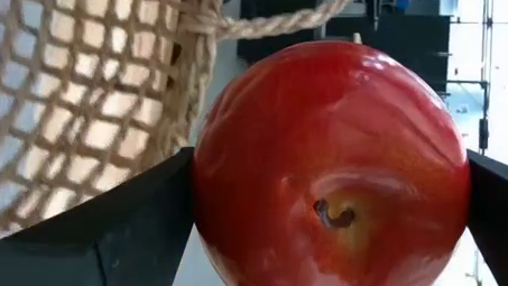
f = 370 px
[request] How should I move — left/right, up/down — so the gripper aims at the basket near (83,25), in centimetres? Tell me briefly.
[reply] Just 16.2 centimeters left and 1.5 centimeters up.
[request] Which way is the fruit from the fingertips, left or right, and how far, in centimetres? Answer in a sentence.
[reply] It's 0.3 centimeters left.
[request] Camera distance of the fruit, in centimetres? Answer in a sentence.
[reply] It's 8.1 centimeters away.
